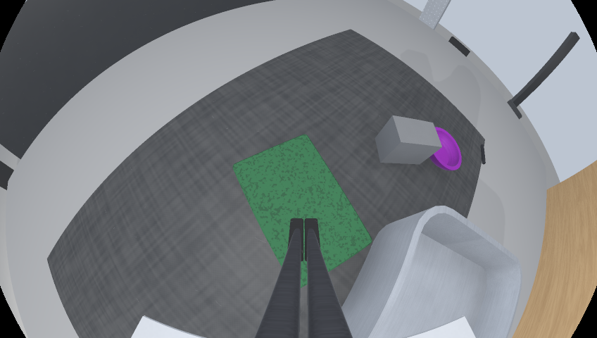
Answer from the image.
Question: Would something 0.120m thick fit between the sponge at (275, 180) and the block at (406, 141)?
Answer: No.

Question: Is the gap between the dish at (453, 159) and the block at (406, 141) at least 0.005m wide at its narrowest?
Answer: Yes.

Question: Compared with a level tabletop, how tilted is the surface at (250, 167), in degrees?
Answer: 0

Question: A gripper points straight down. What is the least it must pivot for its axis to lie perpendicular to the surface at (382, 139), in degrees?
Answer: 90

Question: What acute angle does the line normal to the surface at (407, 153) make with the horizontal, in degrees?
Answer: 0

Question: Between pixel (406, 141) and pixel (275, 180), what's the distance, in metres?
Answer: 0.115

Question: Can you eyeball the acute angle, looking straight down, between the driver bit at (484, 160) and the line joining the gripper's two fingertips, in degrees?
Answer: 63

